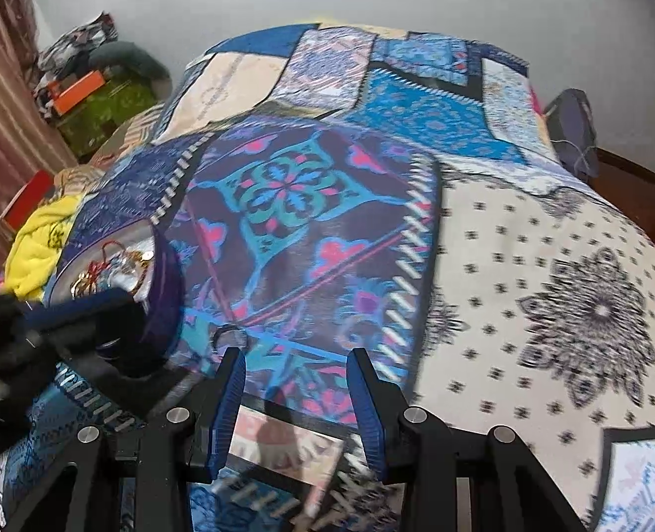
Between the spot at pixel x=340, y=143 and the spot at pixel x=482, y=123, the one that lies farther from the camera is the spot at pixel x=482, y=123.
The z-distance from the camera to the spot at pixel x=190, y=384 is 6 inches.
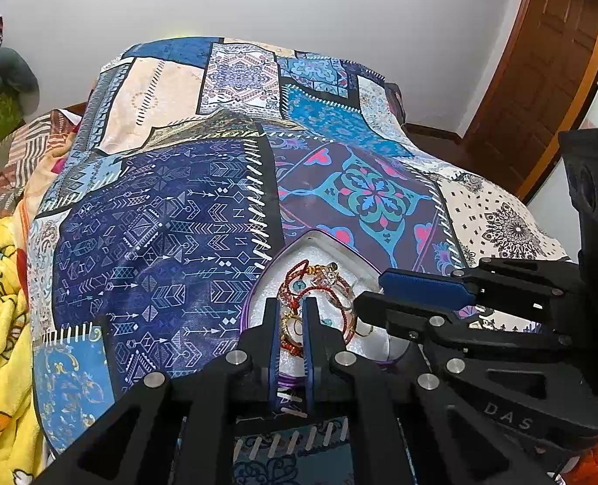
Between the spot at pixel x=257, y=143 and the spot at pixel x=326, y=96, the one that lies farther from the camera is the spot at pixel x=326, y=96.
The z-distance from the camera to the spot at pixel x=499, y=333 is 3 inches.
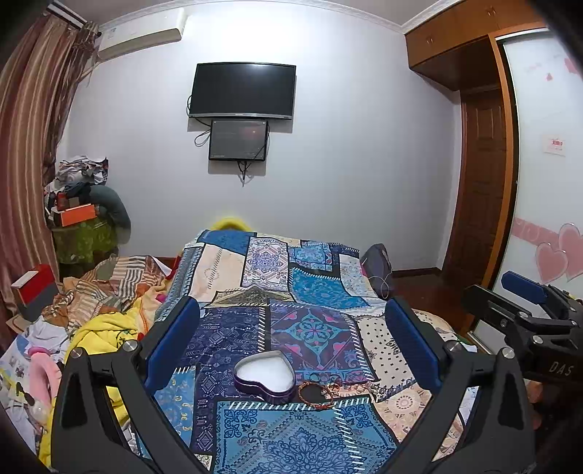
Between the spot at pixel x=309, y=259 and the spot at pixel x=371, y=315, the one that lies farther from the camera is the spot at pixel x=309, y=259.
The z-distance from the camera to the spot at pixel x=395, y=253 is 78 inches.
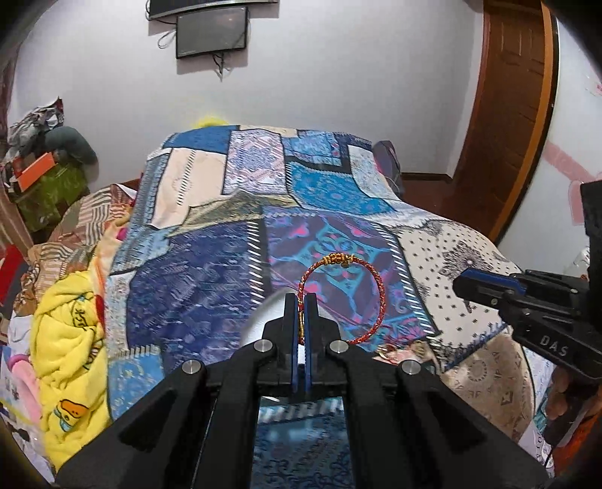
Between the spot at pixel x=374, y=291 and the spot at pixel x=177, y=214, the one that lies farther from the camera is the spot at pixel x=177, y=214.
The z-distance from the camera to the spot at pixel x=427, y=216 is 18 inches.
